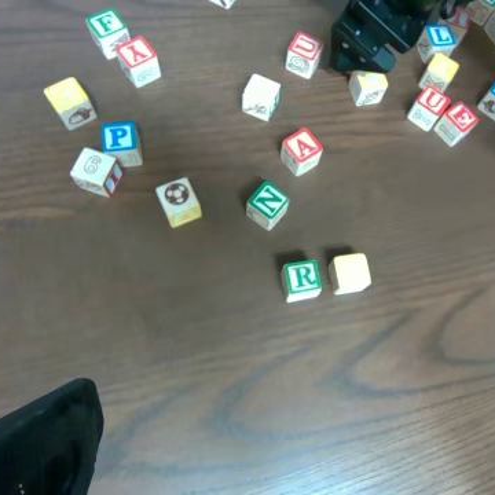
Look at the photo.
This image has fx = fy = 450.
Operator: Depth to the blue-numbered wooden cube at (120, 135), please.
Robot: About 0.408 m
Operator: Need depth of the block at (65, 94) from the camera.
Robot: About 0.412 m
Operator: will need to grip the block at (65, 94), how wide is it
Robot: About 0.031 m
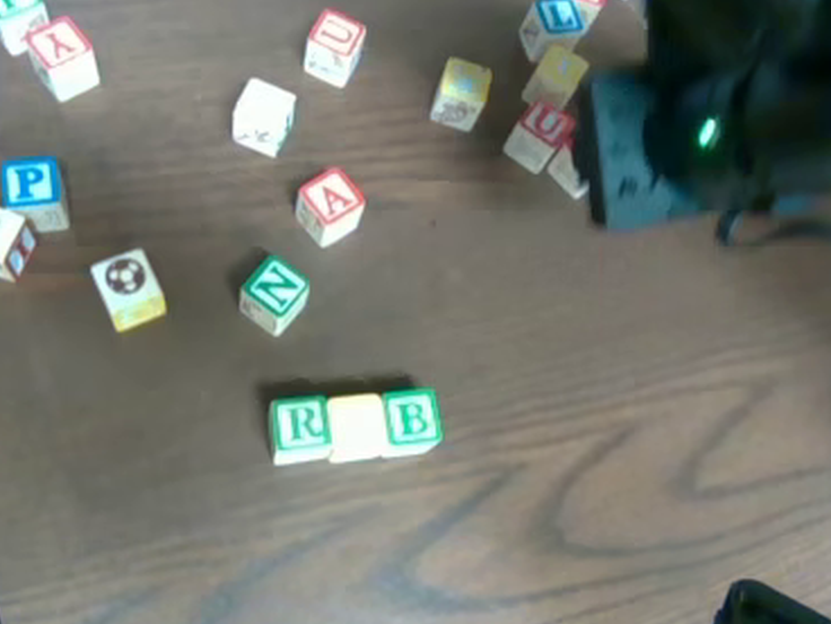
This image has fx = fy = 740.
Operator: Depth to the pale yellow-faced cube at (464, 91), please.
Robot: About 0.472 m
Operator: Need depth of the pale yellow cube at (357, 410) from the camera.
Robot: About 0.397 m
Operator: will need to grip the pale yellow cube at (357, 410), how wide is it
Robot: About 0.031 m
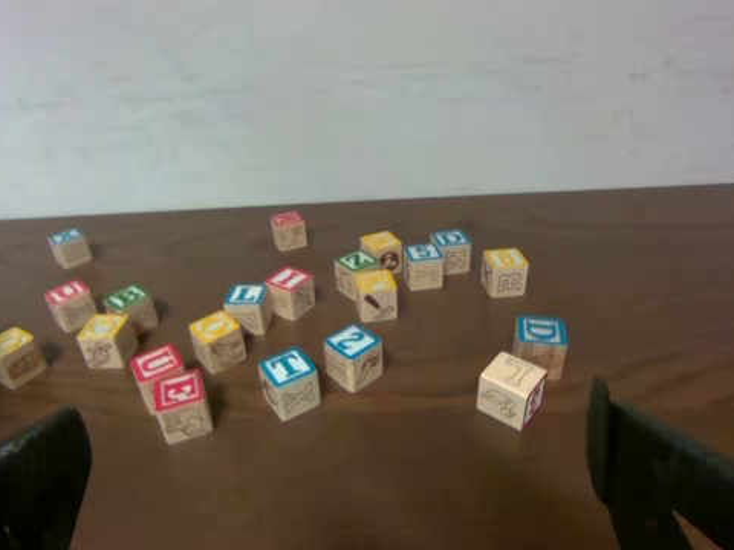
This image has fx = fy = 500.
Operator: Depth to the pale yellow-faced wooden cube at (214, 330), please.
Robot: About 0.361 m
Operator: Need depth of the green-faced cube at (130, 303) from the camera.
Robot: About 0.404 m
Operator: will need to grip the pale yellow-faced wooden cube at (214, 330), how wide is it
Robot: About 0.036 m
